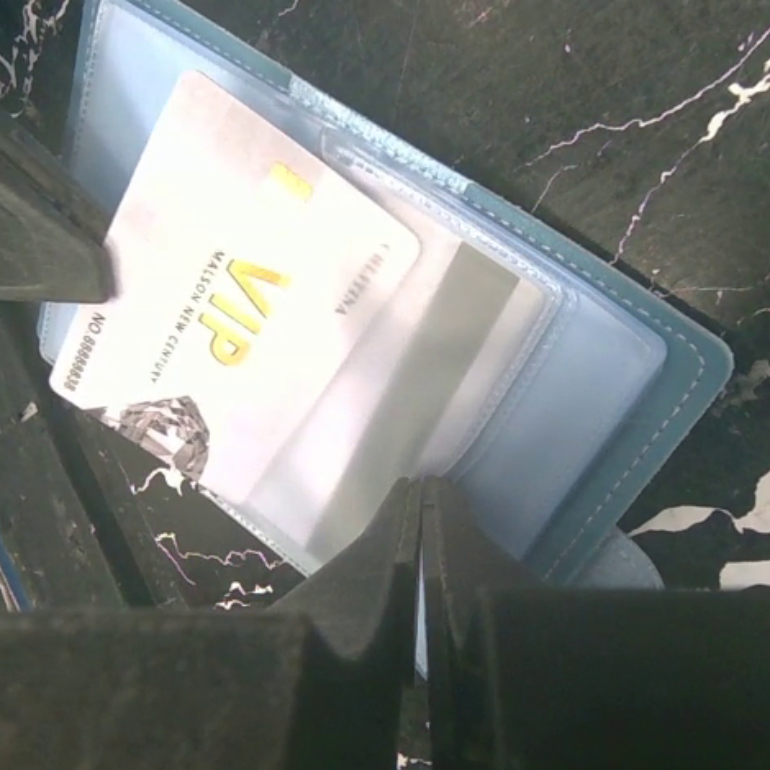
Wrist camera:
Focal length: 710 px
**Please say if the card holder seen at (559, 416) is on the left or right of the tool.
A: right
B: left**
A

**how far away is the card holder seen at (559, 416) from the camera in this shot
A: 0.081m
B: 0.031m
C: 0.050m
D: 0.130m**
D

